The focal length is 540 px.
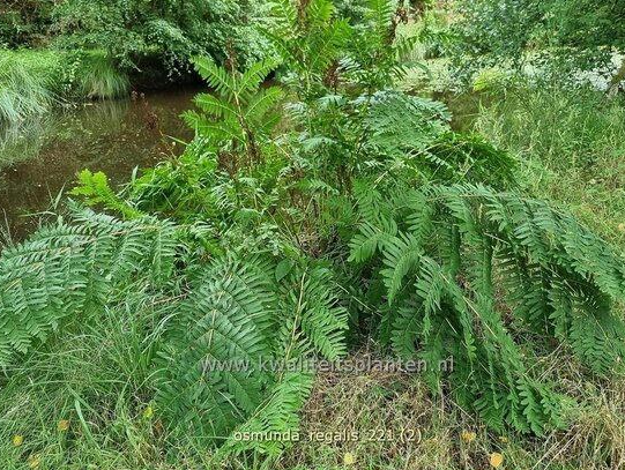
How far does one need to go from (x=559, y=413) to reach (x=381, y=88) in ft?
3.67

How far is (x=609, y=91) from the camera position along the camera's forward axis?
406 cm

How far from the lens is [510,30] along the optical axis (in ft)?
14.6

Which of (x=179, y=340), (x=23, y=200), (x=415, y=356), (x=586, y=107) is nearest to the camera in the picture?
(x=179, y=340)

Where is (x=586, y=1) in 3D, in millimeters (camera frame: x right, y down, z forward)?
(1990, -1696, 3867)

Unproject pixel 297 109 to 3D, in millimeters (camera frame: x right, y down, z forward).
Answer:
(-50, -420, 1807)

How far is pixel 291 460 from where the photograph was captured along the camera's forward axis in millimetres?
1487

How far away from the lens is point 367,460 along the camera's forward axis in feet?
4.91

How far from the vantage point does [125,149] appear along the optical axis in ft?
18.8

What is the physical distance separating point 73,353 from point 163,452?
61cm

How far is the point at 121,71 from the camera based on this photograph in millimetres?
8722

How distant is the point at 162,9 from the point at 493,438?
898cm

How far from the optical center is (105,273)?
155cm

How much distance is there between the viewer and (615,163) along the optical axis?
320cm

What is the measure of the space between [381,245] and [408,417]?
0.52 m

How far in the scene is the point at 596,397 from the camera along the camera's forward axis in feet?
5.11

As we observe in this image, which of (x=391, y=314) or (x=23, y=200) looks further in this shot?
(x=23, y=200)

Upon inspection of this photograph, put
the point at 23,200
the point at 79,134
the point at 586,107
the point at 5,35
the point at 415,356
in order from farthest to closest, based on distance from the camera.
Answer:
1. the point at 5,35
2. the point at 79,134
3. the point at 23,200
4. the point at 586,107
5. the point at 415,356

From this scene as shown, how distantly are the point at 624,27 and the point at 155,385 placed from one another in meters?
4.23

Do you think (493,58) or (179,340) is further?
(493,58)

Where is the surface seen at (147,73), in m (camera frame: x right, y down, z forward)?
(-2.72, -2.67, 8.99)

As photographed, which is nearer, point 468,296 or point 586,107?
point 468,296

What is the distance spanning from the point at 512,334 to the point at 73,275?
1.40 meters
